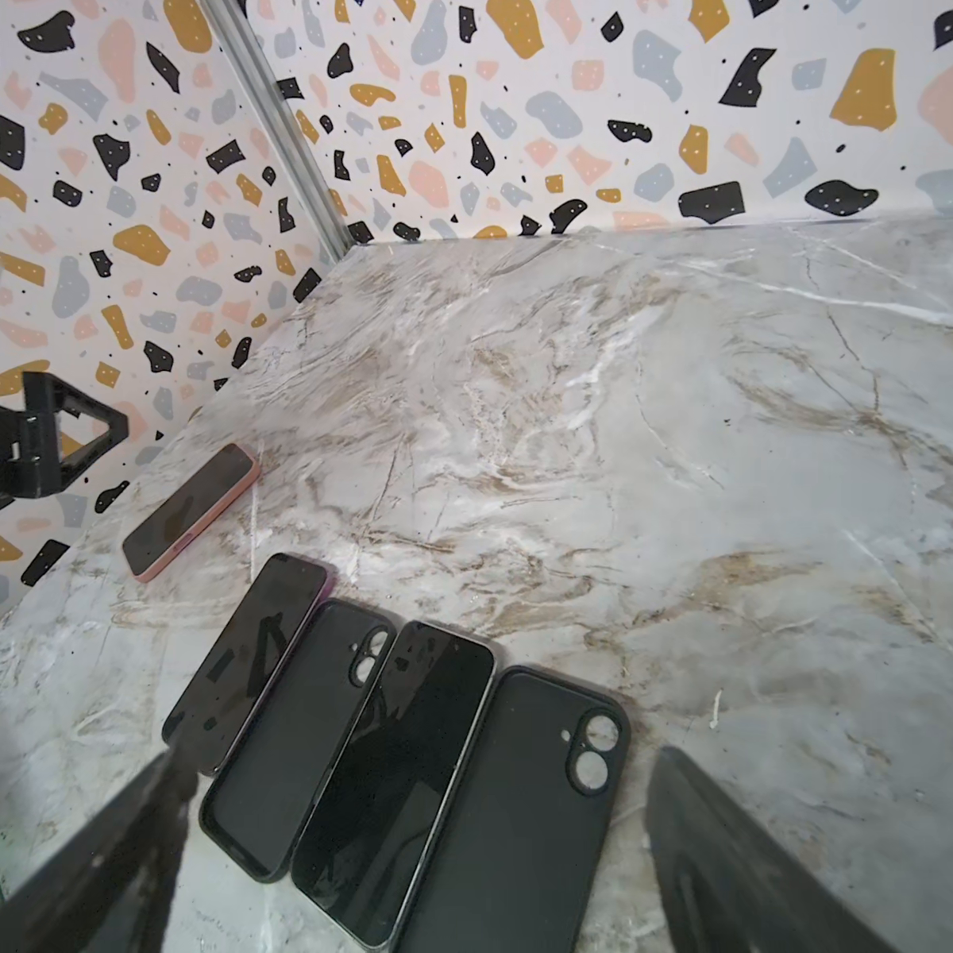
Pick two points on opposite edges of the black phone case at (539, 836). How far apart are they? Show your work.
Real size ≈ 7.2 cm
Edge pixels: (451, 805), (598, 858)
Size in pixels = √((598 - 451)² + (858 - 805)²) = 156 px
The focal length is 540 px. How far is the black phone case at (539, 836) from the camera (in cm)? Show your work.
Depth = focal length · real size / size in pixels = 540 · 7.2 / 156 = 24.9 cm
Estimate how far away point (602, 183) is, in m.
0.562
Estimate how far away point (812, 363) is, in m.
0.360
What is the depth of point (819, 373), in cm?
35.4
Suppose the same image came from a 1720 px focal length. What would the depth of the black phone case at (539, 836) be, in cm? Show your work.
Depth = focal length · real size / size in pixels = 1720 · 7.2 / 156 = 79.4 cm
